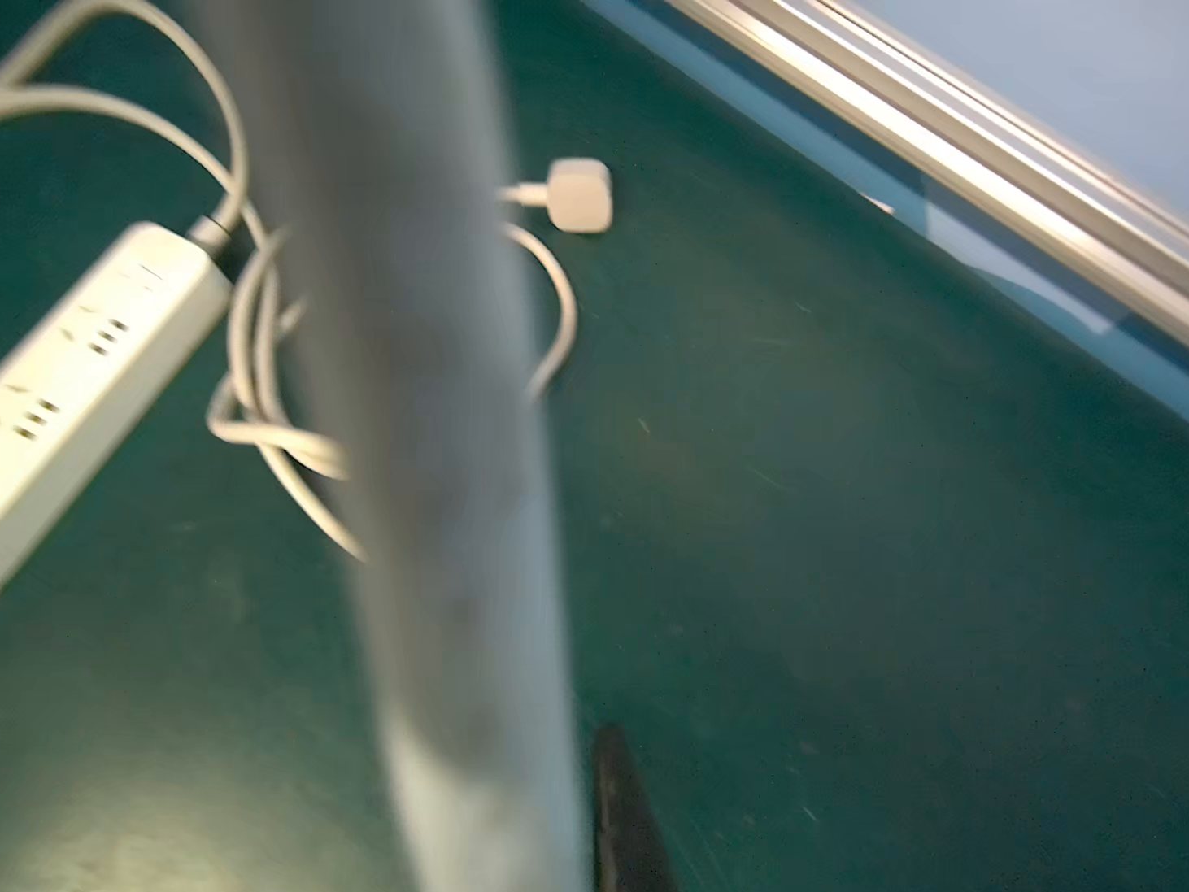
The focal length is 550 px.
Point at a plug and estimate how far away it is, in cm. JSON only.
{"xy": [575, 191], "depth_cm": 29.6}
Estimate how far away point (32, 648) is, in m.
0.224
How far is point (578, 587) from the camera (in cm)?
25.7
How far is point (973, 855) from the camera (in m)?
0.239
